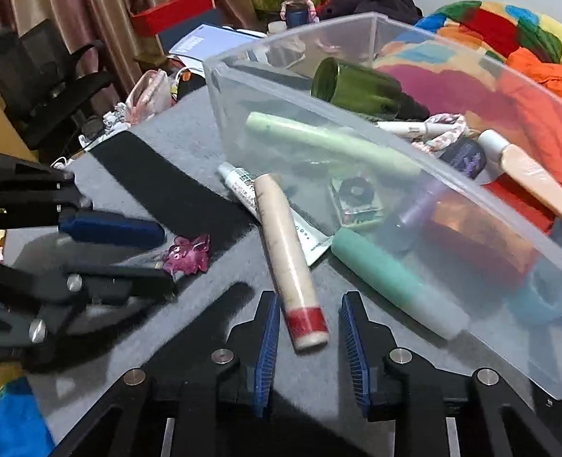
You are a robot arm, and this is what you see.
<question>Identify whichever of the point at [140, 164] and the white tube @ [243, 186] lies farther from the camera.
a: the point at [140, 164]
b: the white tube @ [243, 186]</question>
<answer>a</answer>
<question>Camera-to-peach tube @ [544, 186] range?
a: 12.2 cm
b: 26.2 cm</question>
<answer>a</answer>
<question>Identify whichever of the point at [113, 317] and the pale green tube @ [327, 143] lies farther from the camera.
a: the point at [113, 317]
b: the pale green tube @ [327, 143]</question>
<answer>a</answer>
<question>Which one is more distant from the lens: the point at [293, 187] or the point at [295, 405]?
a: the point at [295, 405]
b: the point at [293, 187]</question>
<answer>b</answer>
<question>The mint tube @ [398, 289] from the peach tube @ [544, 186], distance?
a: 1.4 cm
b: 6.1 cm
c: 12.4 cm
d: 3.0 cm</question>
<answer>c</answer>
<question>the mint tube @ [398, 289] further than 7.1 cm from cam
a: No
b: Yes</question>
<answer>b</answer>
